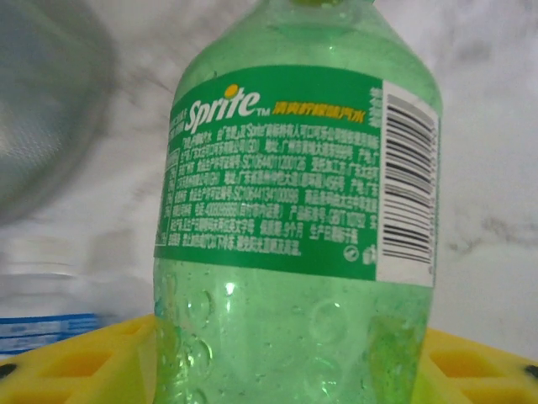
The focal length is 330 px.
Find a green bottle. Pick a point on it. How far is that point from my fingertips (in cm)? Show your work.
Where the fingertips would meet: pixel (270, 332), depth ≈ 9.3 cm
Green bottle: pixel (296, 243), depth ≈ 5.7 cm
Forward = object depth - fingertip depth = 5.7 - 9.3 = -3.6 cm
Right of the fingertips ≈ 0.4 cm
Down from the fingertips ≈ -2.9 cm
Straight-line distance = √(forward² + right² + down²) = √((-3.6)² + 0.4² + (-2.9)²) = 4.6 cm
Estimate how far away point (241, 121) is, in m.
0.062
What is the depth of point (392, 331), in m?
0.061
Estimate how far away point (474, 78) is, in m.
0.179
